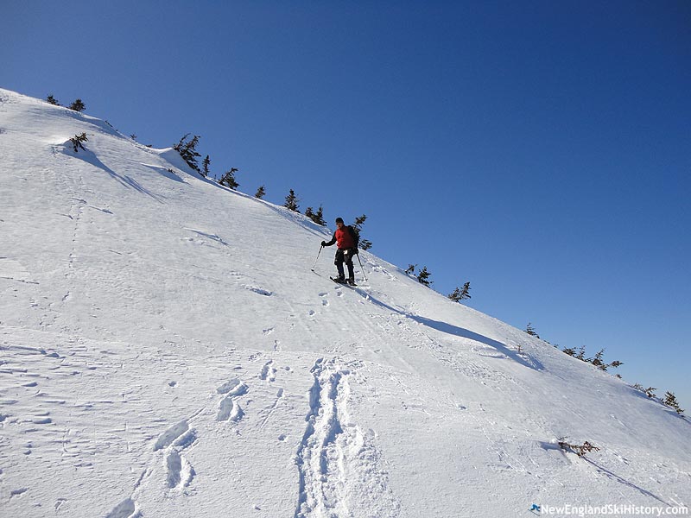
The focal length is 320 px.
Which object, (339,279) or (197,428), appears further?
(339,279)

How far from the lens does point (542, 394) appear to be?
5910 mm

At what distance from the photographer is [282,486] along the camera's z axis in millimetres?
2938

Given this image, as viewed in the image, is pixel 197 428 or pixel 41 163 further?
pixel 41 163

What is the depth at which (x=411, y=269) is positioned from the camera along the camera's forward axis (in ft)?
70.9

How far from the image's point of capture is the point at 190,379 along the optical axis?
400 centimetres

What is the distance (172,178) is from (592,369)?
1560 cm

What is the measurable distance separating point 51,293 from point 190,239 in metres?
3.99

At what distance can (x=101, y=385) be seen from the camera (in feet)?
11.6

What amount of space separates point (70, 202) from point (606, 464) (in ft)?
38.1

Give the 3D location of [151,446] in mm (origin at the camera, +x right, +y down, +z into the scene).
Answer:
(-1804, 1748, 3020)

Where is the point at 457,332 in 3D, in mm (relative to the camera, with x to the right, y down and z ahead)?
(2784, 1838, 8078)

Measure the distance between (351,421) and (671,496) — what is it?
409 centimetres

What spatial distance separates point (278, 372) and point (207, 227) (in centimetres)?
674

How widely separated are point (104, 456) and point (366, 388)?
3087mm

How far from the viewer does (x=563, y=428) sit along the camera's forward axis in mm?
4949

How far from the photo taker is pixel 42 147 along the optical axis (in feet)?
33.9

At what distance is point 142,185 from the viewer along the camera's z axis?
11.1 metres

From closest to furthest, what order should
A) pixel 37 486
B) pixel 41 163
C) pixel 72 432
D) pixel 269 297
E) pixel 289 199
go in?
1. pixel 37 486
2. pixel 72 432
3. pixel 269 297
4. pixel 41 163
5. pixel 289 199

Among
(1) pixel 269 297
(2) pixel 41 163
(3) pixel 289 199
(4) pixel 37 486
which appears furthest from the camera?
(3) pixel 289 199

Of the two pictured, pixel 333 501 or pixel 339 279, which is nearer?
pixel 333 501

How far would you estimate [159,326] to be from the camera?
4918 millimetres

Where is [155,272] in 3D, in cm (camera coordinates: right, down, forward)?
(-378, 27, 645)
